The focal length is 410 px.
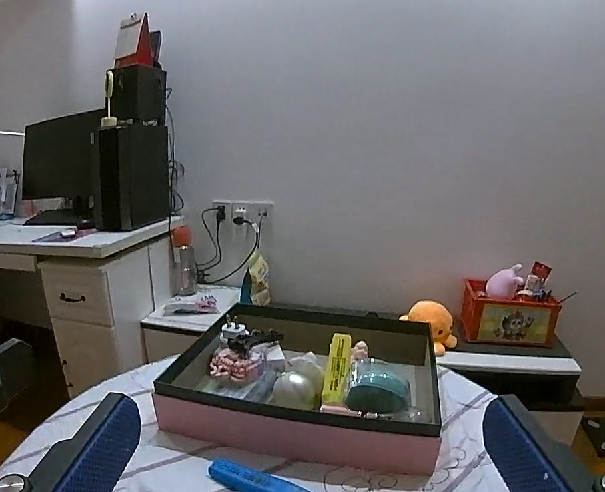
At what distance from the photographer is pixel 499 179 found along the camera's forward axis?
4.338ft

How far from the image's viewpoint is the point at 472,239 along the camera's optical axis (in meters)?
1.384

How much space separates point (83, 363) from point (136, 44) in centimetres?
111.4

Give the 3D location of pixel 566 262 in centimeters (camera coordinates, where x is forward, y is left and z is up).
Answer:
(131.6, -99.1, -4.3)

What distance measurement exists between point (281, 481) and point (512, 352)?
1.112 m

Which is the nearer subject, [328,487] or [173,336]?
[328,487]

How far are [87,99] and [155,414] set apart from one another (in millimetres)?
1693

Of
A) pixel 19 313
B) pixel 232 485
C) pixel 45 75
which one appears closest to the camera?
pixel 232 485

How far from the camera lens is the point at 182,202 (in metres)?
1.594

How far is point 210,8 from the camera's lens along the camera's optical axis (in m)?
1.407

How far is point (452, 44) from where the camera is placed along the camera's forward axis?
1.262 meters

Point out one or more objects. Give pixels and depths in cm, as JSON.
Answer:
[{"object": "yellow bar", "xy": [336, 372], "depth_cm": 41.7}, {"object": "teal round case", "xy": [376, 388], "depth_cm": 35.3}, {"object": "pink box", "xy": [297, 435], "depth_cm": 33.7}, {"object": "blue bar", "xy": [264, 486], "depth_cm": 29.2}, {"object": "silver ball", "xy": [294, 388], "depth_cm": 39.6}]

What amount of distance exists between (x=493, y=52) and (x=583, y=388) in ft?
4.585

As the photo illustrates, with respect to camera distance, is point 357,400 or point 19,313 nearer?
point 357,400

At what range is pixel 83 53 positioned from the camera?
5.136 feet

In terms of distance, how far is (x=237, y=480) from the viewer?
0.984ft

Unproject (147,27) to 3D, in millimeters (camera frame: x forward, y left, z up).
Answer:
(1256, 554, 795)

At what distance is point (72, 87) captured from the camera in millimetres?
1611
